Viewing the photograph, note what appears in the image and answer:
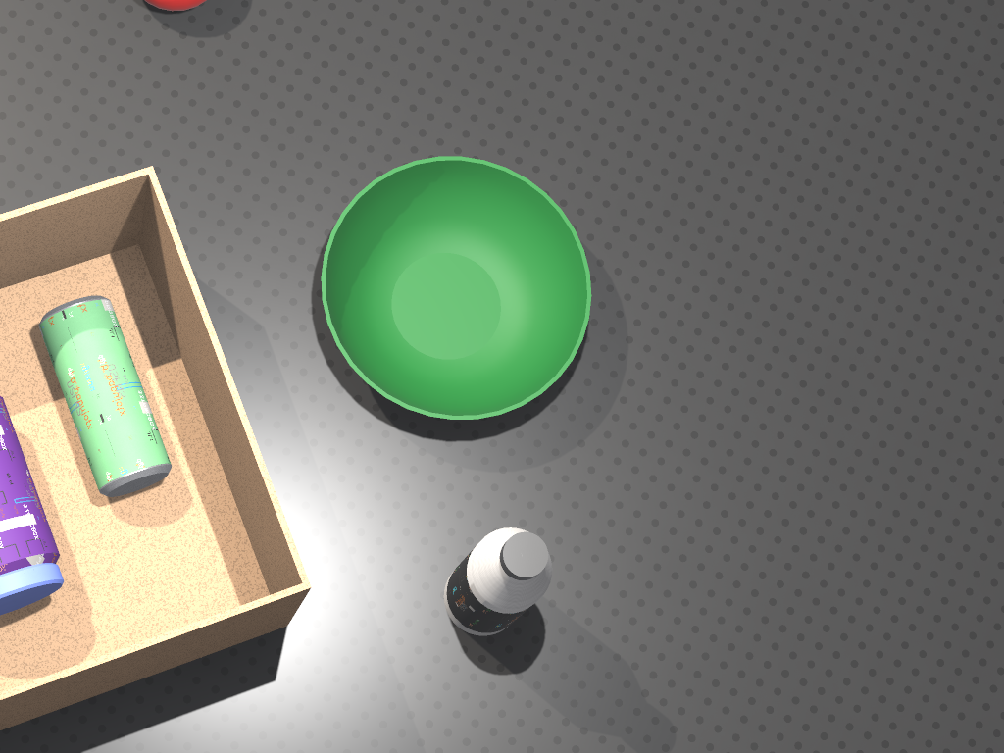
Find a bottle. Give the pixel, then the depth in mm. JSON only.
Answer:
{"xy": [498, 581], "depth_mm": 1820}

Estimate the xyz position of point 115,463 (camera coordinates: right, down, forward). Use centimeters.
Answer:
(-26.6, 6.0, 189.1)

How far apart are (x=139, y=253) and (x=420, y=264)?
0.667 ft

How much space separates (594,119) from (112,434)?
445 millimetres

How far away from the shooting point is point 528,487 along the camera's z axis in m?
1.991

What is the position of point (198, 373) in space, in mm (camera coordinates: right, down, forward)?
(-210, -2, 1910)

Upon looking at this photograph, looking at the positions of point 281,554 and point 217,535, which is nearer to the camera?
point 281,554

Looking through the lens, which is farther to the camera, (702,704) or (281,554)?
(702,704)

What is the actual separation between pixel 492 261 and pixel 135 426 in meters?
0.299

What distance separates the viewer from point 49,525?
1.924 meters

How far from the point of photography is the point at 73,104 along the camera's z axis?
200.1 centimetres

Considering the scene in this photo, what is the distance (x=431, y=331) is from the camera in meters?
2.002

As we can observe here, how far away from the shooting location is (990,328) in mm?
2079

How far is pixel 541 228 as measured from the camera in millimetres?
2002

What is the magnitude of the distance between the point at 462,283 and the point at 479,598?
273 millimetres

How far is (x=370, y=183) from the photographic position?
1.964 m

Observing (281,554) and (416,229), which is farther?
(416,229)

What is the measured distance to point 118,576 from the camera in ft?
6.313
